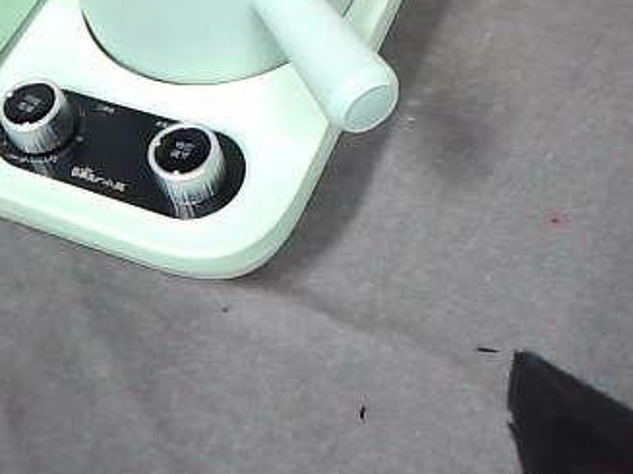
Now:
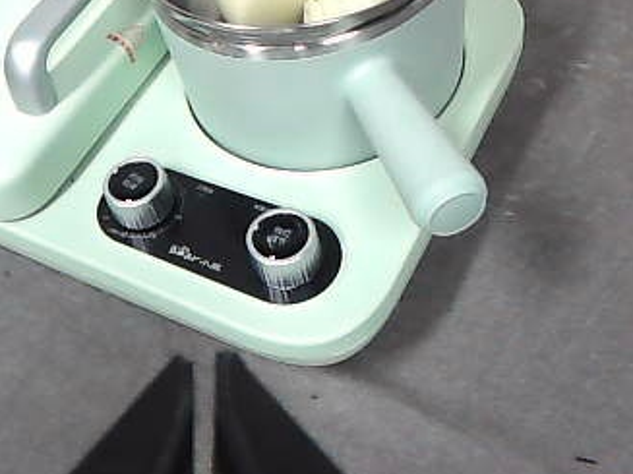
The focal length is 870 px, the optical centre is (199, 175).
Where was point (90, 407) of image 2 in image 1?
[0, 336]
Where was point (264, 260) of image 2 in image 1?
[167, 176]
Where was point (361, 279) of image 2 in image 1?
[266, 188]
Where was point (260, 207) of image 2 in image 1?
[161, 124]
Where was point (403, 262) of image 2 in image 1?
[307, 169]
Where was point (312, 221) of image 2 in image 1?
[214, 134]
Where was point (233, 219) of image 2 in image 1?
[135, 137]
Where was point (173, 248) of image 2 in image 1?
[75, 170]
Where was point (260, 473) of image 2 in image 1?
on the gripper
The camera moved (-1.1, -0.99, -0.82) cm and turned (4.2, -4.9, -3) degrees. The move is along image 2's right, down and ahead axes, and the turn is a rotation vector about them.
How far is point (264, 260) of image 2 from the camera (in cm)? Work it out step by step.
In image 1: (167, 176)
Lens distortion: small
Without the rotation = (167, 176) rotated by (-4.2, 4.9, 3) degrees = (240, 240)
Parallax in x = 240 - 264 = -24 px
Pixels from centre = 240 - 199 = 41 px
Depth = (focal length · move right - pixels from centre · move ahead) / parallax = (870 · (-1.1) - 41 · (-0.82)) / (-24) = (-957 - (-33.62)) / (-24) = -923.38 / (-24) = 38.5 cm
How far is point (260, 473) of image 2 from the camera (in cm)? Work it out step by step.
In image 1: it moves with the camera, so can't triangulate
Depth ≈ 8.8 cm
